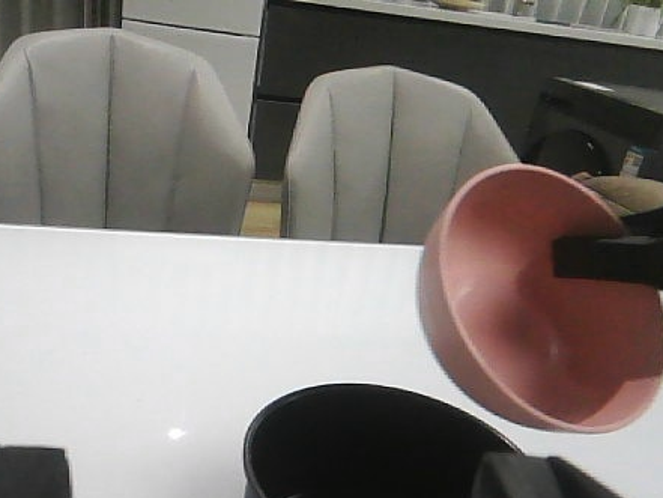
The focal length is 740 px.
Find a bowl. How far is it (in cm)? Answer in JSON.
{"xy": [558, 354], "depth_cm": 39.3}
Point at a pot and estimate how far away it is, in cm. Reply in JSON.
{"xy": [357, 467], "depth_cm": 49.8}
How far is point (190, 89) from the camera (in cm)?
132.0
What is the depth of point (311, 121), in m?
1.329
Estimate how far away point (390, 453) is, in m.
0.488
